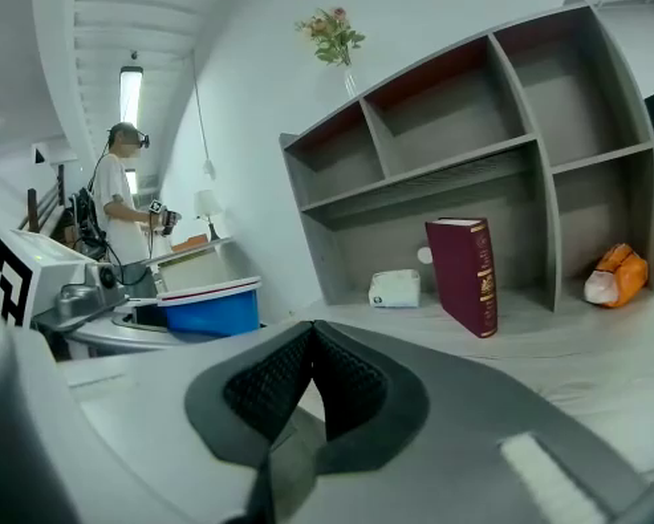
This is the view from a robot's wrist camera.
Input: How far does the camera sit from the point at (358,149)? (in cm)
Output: 55.4 cm
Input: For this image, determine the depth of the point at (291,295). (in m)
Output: 1.084 m
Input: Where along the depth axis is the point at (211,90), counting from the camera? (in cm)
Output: 98.3 cm
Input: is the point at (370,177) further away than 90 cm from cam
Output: no
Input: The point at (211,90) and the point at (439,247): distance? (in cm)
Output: 169.4 cm
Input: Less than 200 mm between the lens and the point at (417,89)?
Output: no
